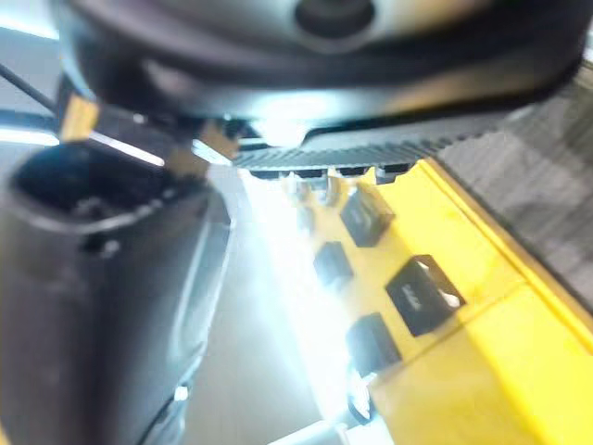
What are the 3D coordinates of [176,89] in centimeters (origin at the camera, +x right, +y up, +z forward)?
(-2.1, 2.2, 4.5)

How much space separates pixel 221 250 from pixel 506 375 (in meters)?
0.516

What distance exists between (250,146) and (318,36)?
31 mm

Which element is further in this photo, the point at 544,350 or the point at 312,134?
the point at 544,350

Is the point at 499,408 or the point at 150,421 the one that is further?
the point at 499,408

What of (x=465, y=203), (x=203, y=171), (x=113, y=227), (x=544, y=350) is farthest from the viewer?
(x=465, y=203)

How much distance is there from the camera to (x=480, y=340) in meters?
0.439

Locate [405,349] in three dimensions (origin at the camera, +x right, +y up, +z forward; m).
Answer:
(0.192, -0.229, 0.530)

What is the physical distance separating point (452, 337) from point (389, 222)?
232mm

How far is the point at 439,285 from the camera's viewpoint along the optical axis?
0.481 metres

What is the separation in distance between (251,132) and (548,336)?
50.2cm

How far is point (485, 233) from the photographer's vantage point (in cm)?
45.1

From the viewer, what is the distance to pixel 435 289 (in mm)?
483

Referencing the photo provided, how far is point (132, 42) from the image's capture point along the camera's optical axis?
4.1 cm

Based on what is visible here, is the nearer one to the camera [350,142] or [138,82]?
[138,82]

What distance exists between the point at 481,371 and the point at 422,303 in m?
0.125

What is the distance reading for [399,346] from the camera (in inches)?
21.23

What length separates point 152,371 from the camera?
0.056m

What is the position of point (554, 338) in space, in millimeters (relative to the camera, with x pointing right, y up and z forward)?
(339, -150, 376)

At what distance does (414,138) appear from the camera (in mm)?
63

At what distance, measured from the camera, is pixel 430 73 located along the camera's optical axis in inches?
1.81

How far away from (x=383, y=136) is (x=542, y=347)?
1.595 ft

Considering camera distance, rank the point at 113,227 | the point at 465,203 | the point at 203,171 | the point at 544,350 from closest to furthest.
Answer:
the point at 113,227
the point at 203,171
the point at 544,350
the point at 465,203
